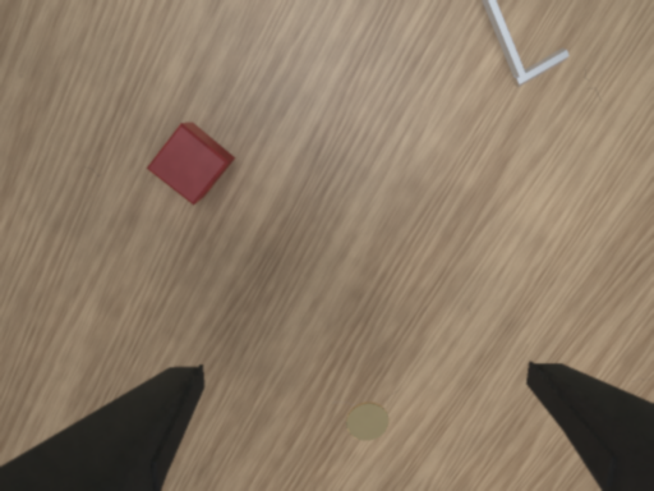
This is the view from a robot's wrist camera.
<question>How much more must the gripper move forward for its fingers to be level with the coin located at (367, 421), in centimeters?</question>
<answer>approx. 14.0 cm</answer>
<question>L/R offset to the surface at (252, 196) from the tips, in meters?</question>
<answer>left: 0.044 m</answer>
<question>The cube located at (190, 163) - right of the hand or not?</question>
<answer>no</answer>
